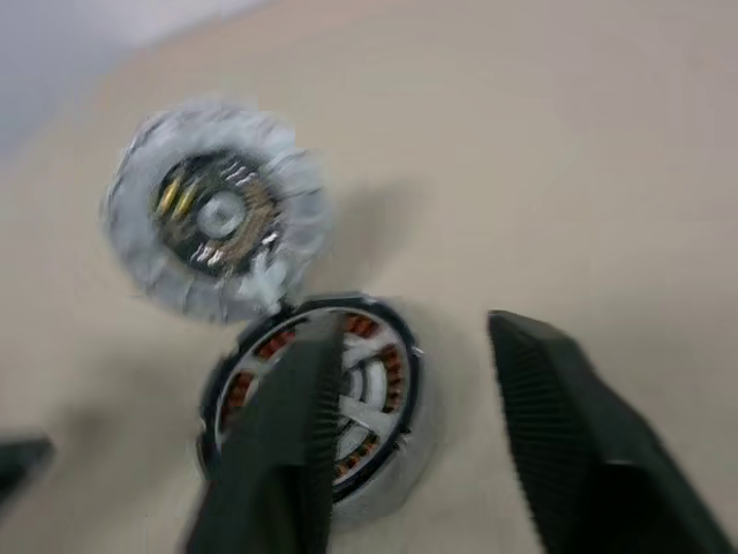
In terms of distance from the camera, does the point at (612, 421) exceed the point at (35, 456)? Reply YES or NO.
NO

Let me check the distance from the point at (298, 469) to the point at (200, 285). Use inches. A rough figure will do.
6 in

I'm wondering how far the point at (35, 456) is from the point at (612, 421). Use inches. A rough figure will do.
9 in

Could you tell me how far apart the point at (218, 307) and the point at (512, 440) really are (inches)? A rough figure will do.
6 in

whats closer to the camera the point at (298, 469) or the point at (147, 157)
the point at (298, 469)

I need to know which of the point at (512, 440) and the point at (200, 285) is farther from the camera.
the point at (200, 285)

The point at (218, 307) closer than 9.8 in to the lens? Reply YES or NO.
YES

